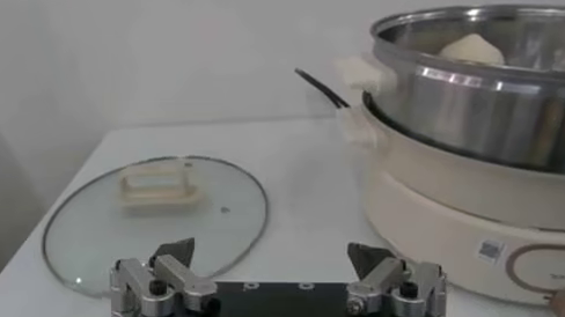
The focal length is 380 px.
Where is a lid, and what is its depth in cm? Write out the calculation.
Location: (163, 199)
Endpoints: (42, 243), (266, 201)
Apparent span = sqrt((266 - 42)^2 + (243 - 201)^2) = 228 px
Actual span ≈ 27.8 cm
Distance = focal length * actual span / apparent span = 380 * 27.8 / 228 = 46.3 cm
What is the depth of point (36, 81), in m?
0.68
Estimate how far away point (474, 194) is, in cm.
31.3
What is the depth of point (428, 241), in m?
0.36
